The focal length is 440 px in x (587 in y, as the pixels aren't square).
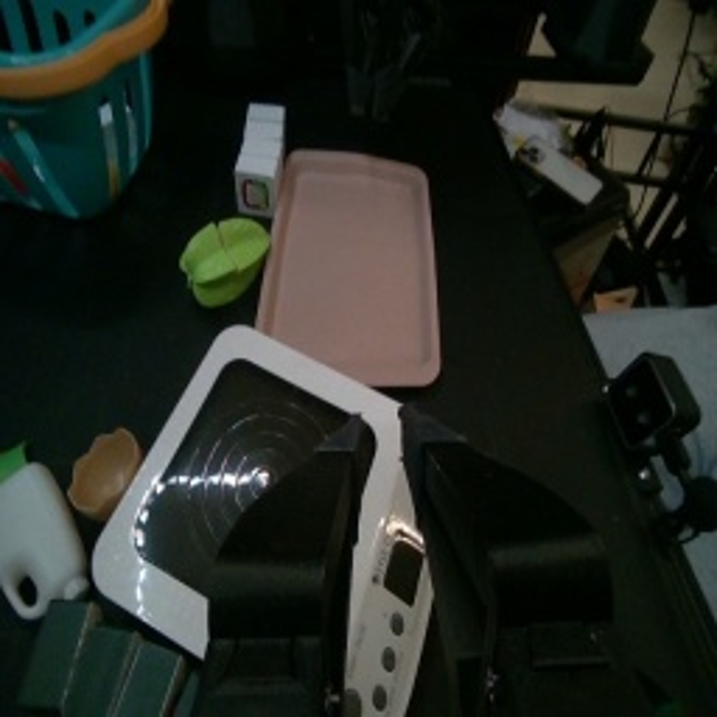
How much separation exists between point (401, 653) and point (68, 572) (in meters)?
0.185

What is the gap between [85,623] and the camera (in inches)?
8.53

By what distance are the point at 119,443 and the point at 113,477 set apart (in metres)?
0.017

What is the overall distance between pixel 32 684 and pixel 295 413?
16.1 centimetres

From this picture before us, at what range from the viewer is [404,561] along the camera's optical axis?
0.242 m

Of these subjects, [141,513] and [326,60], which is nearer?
[141,513]

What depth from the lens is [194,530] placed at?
24.0 centimetres

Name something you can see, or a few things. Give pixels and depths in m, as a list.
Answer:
- kitchen scale (253, 477): 0.258 m

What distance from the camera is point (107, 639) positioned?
21.3cm

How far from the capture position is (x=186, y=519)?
243 mm

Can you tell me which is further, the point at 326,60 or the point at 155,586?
the point at 326,60

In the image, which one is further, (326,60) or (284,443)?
(326,60)

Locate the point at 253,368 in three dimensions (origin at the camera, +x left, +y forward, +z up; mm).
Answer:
(71, 292, -3)

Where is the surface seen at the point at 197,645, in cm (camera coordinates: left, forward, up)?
(8.0, 21.4, -10.5)

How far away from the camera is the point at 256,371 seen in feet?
0.955

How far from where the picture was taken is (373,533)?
0.242m

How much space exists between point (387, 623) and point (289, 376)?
0.127 m

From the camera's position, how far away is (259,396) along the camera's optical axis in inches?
11.13
